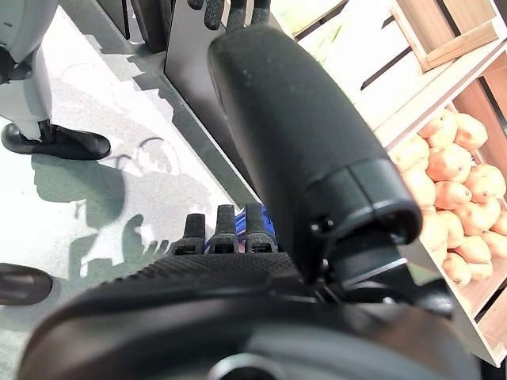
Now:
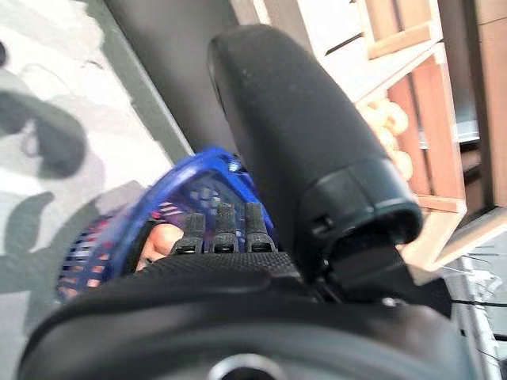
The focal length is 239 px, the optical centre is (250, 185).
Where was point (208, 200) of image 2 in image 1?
hidden
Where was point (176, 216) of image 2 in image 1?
hidden
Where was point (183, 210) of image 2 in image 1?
hidden
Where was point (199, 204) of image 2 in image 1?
hidden
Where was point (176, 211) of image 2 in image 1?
hidden
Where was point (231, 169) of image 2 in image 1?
hidden
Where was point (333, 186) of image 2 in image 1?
on the gripper
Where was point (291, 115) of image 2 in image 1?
on the gripper
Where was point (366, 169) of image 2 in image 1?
on the gripper
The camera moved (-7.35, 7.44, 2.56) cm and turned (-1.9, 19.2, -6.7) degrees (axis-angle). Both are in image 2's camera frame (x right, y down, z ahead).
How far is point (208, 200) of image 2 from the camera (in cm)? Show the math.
In image 1: hidden, so can't triangulate
Depth by eye ≈ 43.4 cm
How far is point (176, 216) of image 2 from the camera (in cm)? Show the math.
In image 1: hidden, so can't triangulate
Depth by eye ≈ 48.3 cm
